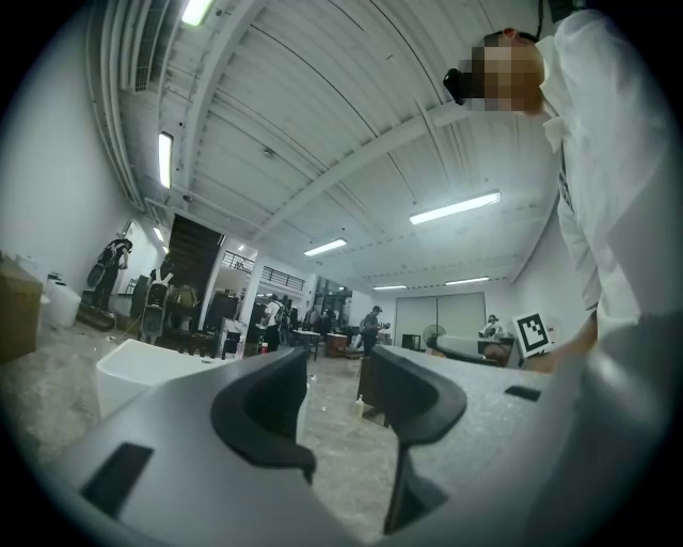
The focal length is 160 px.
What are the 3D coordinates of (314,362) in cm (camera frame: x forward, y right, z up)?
(386.2, -67.1, -243.3)

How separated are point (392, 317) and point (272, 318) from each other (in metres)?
4.156

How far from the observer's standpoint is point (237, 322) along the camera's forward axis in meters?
2.770

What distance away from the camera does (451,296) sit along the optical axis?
5119 mm

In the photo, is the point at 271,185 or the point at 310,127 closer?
the point at 310,127

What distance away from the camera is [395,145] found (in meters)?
1.230

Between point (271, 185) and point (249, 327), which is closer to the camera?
point (271, 185)

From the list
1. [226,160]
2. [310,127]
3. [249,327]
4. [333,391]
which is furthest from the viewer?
[249,327]

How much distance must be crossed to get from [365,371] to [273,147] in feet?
9.348

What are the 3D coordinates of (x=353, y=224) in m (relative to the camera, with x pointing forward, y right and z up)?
(2.826, 0.253, 0.825)

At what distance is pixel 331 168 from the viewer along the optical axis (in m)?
1.772

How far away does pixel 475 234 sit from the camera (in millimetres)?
2480

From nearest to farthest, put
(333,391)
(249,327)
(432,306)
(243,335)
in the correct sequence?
1. (333,391)
2. (243,335)
3. (249,327)
4. (432,306)

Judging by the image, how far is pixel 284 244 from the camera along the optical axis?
380.4cm

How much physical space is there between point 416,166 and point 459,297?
207.39 inches

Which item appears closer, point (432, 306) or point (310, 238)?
point (310, 238)

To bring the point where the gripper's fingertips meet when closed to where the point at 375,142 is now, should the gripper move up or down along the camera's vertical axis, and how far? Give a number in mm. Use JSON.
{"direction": "up", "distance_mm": 1343}

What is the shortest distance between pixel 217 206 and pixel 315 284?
151.16 inches

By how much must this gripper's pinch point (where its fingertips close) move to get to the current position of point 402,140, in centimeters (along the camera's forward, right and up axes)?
(106.3, 56.8, 124.1)

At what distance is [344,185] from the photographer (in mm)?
2013

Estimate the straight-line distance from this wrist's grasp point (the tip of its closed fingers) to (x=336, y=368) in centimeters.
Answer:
426.1

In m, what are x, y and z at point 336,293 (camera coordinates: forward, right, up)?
(5.550, -0.108, -0.795)

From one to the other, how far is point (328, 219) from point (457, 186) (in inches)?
81.00

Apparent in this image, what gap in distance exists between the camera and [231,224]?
3.179 m

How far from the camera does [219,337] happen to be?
8.998 ft

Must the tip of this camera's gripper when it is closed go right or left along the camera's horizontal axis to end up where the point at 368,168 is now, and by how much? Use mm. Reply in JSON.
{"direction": "right", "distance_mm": 339}

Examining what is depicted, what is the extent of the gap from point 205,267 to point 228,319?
71.60 inches
